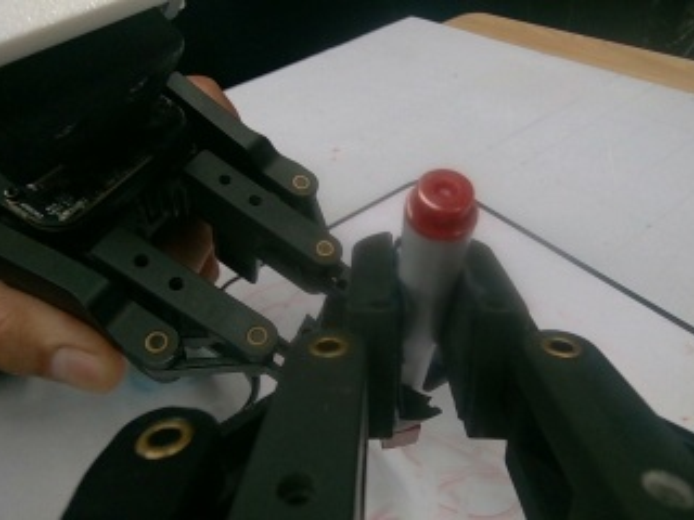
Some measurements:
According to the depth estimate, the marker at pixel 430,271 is 8.4 centimetres from the camera.
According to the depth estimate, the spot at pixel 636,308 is 20.5 centimetres from the camera.
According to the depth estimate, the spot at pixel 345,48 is 51.2 centimetres from the camera.
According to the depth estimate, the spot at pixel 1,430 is 22.7 centimetres from the camera.
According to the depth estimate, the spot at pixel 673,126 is 30.5 centimetres from the camera.
